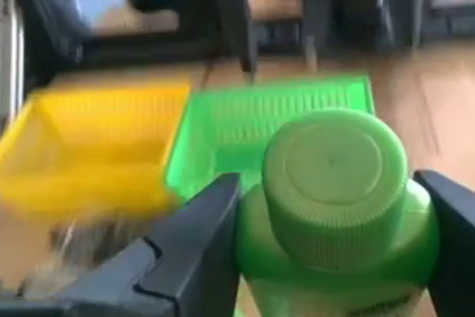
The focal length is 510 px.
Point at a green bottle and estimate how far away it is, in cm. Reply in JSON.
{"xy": [336, 219], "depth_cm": 6.6}
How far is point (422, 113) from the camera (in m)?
0.458
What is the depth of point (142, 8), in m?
0.244
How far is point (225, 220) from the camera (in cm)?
8.1
